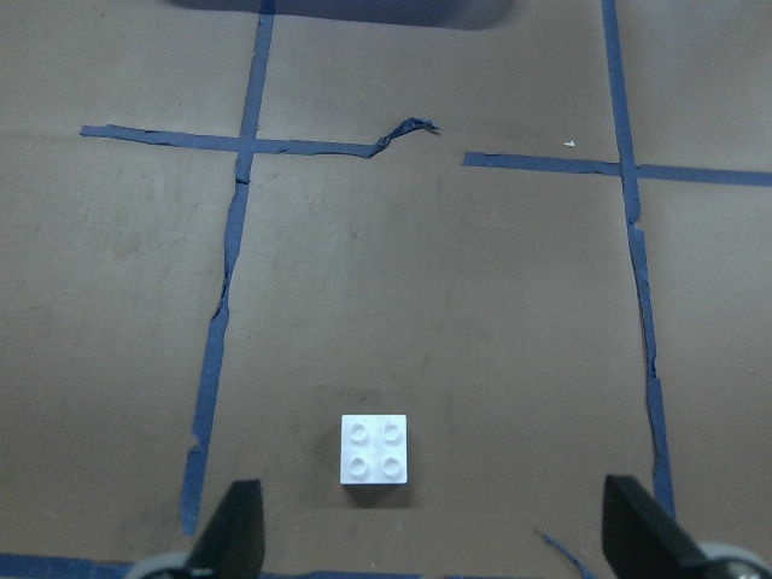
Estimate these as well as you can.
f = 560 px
In the photo, the block is found to the left of the gripper.
Along the gripper's pointing direction, the block lies ahead of the fingertips by 4.2 inches.
